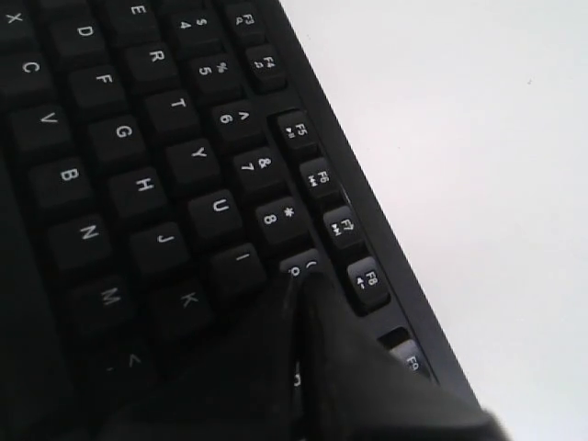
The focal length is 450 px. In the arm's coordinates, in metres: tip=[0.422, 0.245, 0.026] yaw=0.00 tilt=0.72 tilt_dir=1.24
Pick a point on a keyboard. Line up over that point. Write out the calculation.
Keyboard: pixel (180, 169)
Spot straight below the gripper: (280, 331)
Error right in the image: about -0.034 m
Error up in the image: about 0.049 m
Image right, in the arm's axes = (cos(yaw), sin(yaw)) = (cos(0.00), sin(0.00)) = (1.000, 0.000)
Image up, in the arm's axes = (-sin(yaw), cos(yaw)) = (0.000, 1.000)
Move = error right * image right + error up * image up = -0.034 * (1.000, 0.000) + 0.049 * (0.000, 1.000) = (-0.034, 0.049) m
New position = tip + move = (0.422, 0.245) + (-0.034, 0.049) = (0.388, 0.294) m
Length of the move = sqrt((-0.034)^2 + 0.049^2) = 0.060 m
Lined up before the move (within 0.02 m)? 0.060 >= 0.02, so no
